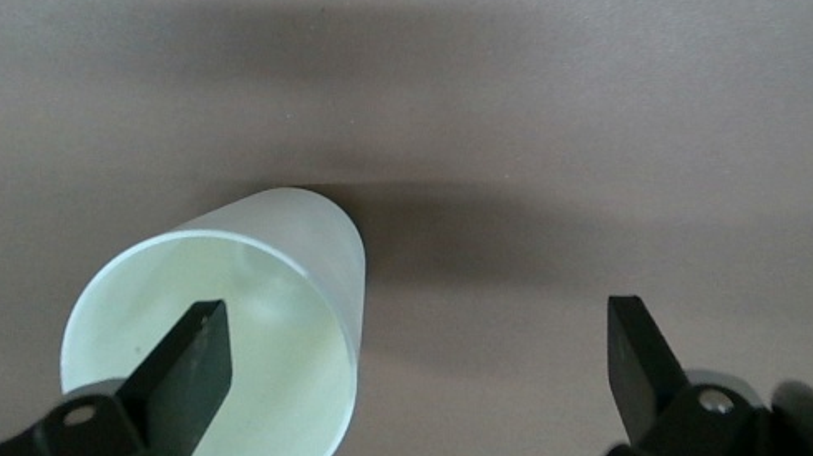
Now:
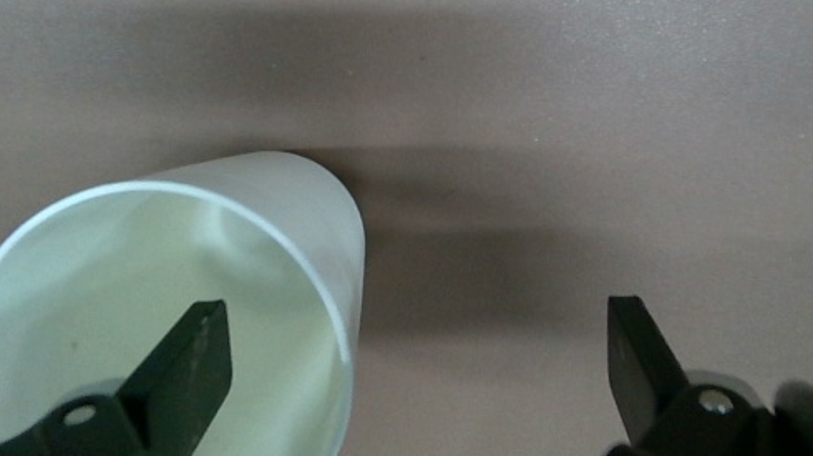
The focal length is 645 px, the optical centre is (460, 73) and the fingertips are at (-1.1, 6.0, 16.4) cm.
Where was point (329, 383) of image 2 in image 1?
[331, 385]
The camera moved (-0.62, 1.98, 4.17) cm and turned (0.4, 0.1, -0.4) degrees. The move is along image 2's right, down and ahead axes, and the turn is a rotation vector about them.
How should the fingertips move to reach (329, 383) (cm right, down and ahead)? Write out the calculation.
Same point in image 1: (331, 385)
Lens distortion: small
Corrected for the turn = (331, 385) rotated by (-0.4, -0.1, 0.4) degrees = (327, 390)
Shift in y = 390 − 383 = 7 px, too small to triangulate
Depth ≈ 15.0 cm
Right of the camera = (x − centre x) × depth ÷ focal length = (329 − 460) × 15.0 ÷ 645 = -3.0 cm
Down from the camera = (y − centre y) × depth ÷ focal length = (383 − 73) × 15.0 ÷ 645 = 7.2 cm
From the fingertips = (right, down, depth) − fingertips = (-3.0, 7.2, 15.0) − (-1.1, 6.0, 16.4) = (-1.9, 1.2, -1.4) cm
Is that point where the fingertips would close? maybe
